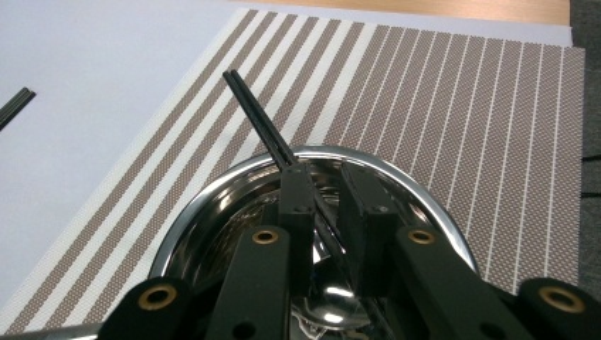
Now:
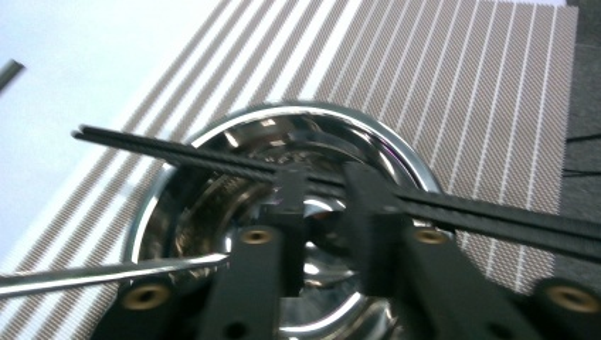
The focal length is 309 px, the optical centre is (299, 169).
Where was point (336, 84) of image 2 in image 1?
[355, 109]
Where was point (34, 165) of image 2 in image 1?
[47, 194]
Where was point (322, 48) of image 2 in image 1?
[337, 75]
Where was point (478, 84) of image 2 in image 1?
[493, 110]
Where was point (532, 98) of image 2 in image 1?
[546, 123]
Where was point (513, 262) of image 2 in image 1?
hidden
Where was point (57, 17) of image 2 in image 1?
[67, 44]
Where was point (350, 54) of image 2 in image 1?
[365, 81]
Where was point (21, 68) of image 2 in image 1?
[34, 96]
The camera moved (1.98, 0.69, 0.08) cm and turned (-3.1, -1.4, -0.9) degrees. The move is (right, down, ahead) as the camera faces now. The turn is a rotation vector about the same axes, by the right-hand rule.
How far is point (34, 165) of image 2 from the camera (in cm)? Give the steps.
Match in image 1: (47, 194)
Lens distortion: small
With the camera's turn undone = (47, 194) rotated by (3.1, 1.4, 0.9) degrees = (60, 173)
Parallax in x = 60 - 34 = 26 px
Pixels from centre = 60 - 299 = -239 px
Depth = (focal length · move right - pixels from centre · move ahead) / parallax = (309 · 1.98 - (-239) · 0.08) / 26 = (611.82 - (-19.12)) / 26 = 630.94 / 26 = 24.3 cm
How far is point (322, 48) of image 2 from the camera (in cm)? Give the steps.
Match in image 1: (337, 75)
Lens distortion: small
With the camera's turn undone = (337, 75) rotated by (3.1, 1.4, 0.9) degrees = (347, 57)
Parallax in x = 347 - 322 = 25 px
Pixels from centre = 347 - 299 = 48 px
Depth = (focal length · move right - pixels from centre · move ahead) / parallax = (309 · 1.98 - 48 · 0.08) / 25 = (611.82 - 3.84) / 25 = 607.98 / 25 = 24.3 cm
